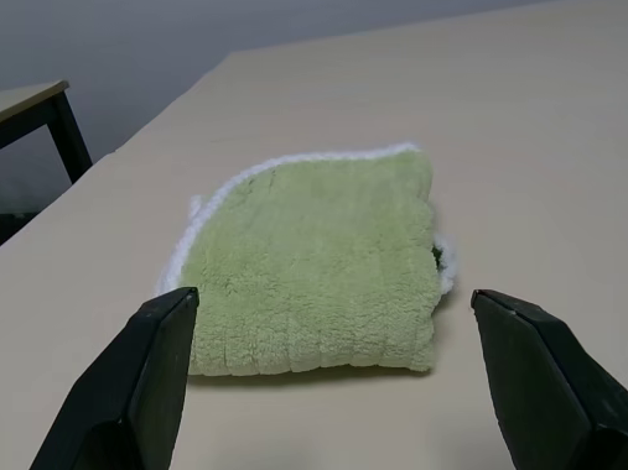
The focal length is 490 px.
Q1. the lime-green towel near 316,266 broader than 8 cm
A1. Yes.

